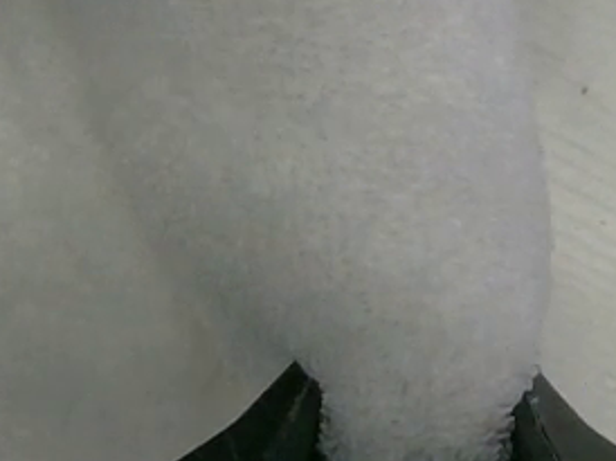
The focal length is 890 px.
**depth from camera for pixel (50, 318)
Report lengths in millimetres.**
around 198 mm

**Can you tell how far pixel (230, 32) is from the camera? Report lengths in millimetres.**
around 176 mm

**distance from pixel (358, 163) to pixel (583, 131)? Report lengths in millimetres.**
around 77 mm

**Need depth of pixel (21, 118) from the camera. Report lengths in millimetres.**
around 200 mm

**I'd like the distance from the camera to pixel (358, 163). Report lengths in millimetres.**
around 147 mm

